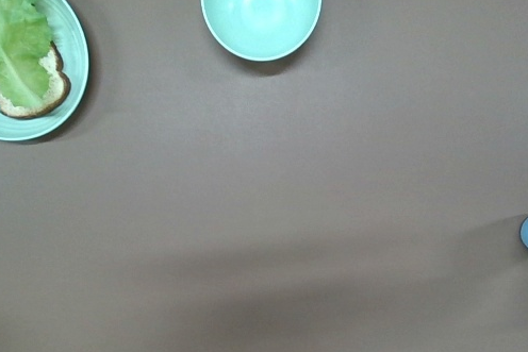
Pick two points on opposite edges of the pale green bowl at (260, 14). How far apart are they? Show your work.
True size ≈ 13.2 cm
Edge pixels: (204, 15), (318, 15)
Size in the image = 318 - 204 = 114 px
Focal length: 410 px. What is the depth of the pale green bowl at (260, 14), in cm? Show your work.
Depth = focal length · true size / size in the image = 410 · 13.2 / 114 = 47.5 cm
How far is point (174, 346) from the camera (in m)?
0.592
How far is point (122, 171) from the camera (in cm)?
54.2
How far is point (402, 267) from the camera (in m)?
0.583
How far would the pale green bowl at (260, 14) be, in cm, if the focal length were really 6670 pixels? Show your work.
Depth = focal length · true size / size in the image = 6670 · 13.2 / 114 = 772.3 cm
